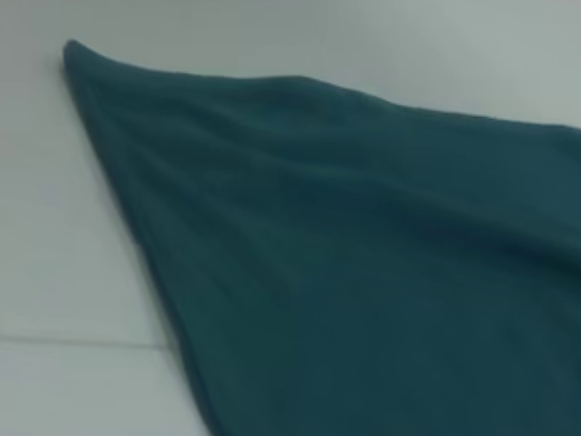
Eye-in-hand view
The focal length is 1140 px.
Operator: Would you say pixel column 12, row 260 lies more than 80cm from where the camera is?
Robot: no
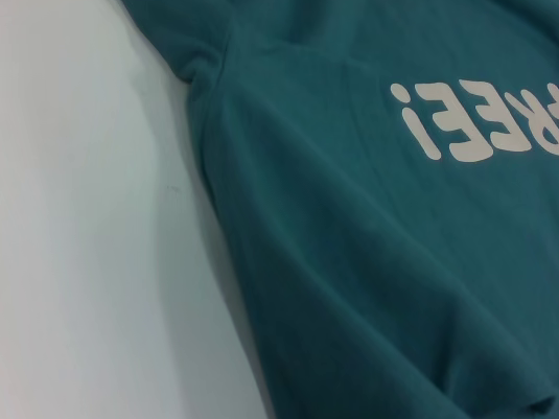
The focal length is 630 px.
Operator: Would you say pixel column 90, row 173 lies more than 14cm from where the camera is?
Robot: yes
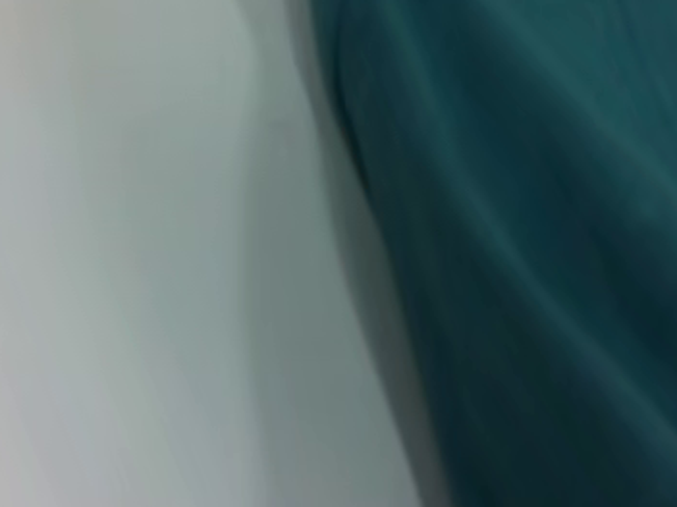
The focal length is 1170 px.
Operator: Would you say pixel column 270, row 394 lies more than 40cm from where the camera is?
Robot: no
